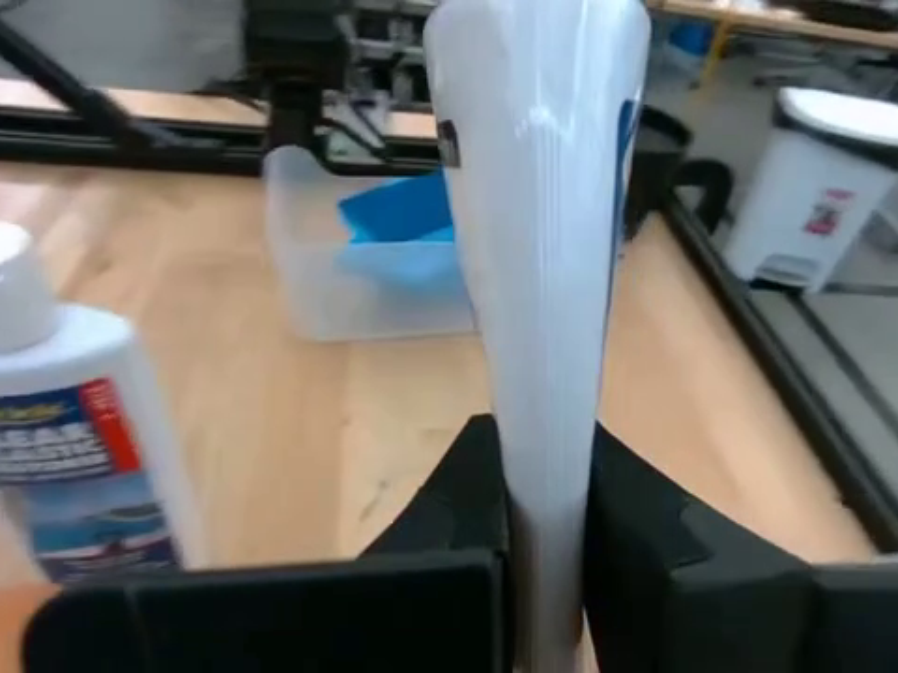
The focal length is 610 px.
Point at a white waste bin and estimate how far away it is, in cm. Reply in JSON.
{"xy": [846, 139], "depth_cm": 175.0}
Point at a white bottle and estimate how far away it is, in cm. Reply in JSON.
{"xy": [23, 367], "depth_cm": 17.4}
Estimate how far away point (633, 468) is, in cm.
8.3
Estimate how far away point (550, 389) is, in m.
0.074
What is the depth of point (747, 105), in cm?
377.6
